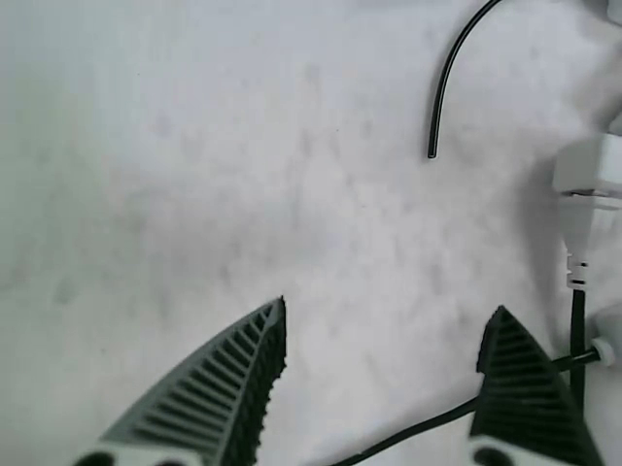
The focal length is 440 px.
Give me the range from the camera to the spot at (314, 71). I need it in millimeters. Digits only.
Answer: 200
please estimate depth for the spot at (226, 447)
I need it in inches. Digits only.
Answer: 3.1
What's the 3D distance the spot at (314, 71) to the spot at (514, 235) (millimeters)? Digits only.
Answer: 115
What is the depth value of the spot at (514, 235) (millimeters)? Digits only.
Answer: 193
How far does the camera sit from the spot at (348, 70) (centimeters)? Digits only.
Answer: 20.0
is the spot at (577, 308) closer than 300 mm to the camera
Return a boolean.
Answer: true
